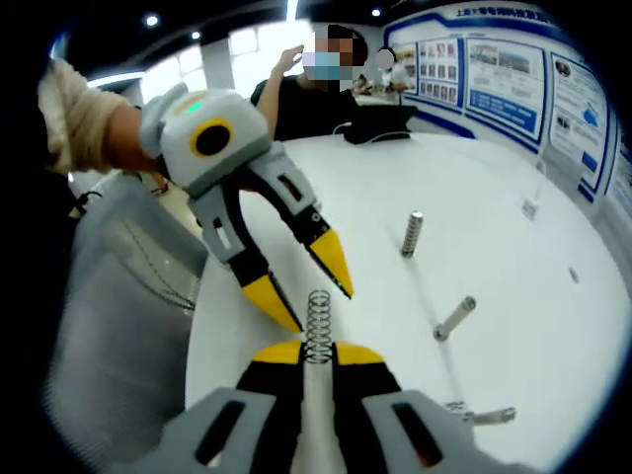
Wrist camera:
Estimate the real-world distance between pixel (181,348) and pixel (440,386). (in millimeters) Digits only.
297
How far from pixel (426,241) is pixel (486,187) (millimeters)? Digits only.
285
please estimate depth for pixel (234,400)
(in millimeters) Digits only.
47
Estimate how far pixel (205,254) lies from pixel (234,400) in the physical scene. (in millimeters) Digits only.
259
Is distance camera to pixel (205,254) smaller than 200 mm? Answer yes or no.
no
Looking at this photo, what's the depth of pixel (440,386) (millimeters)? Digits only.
121
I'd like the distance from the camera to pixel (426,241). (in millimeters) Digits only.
242
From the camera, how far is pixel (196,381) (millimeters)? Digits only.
137
